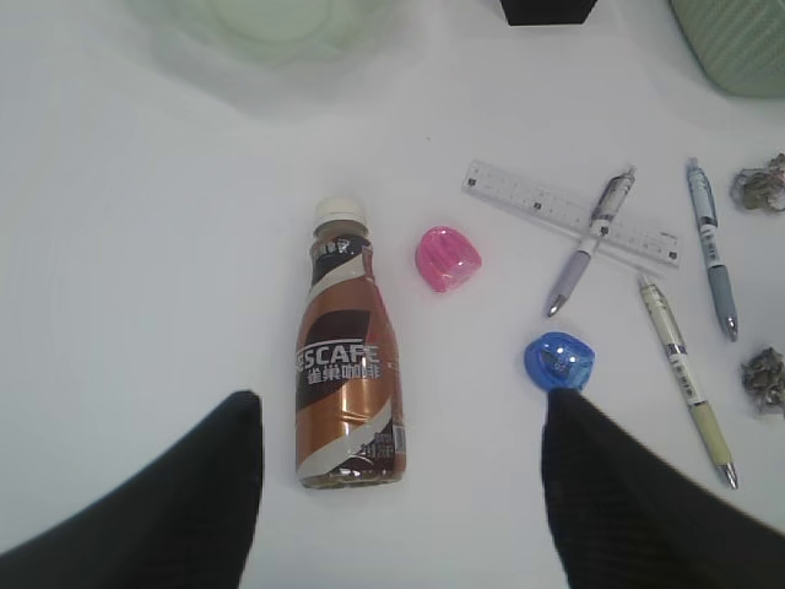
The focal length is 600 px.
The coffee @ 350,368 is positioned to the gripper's left.
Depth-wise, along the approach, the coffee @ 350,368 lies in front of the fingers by 6.6 in.
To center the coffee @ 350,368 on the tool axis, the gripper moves 1.0 in left and 3.2 in down.
